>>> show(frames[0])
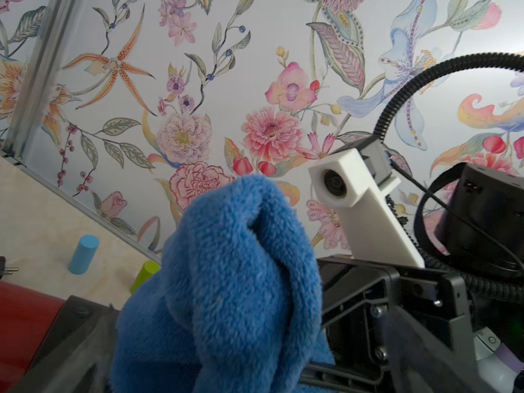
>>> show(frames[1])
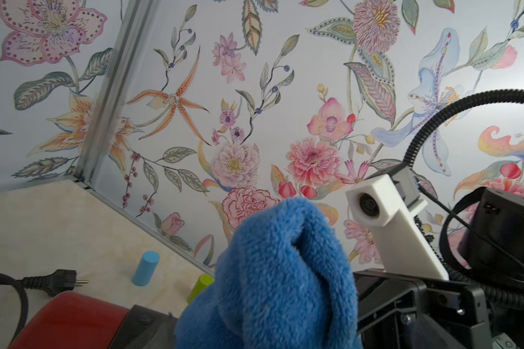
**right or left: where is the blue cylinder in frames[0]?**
Left

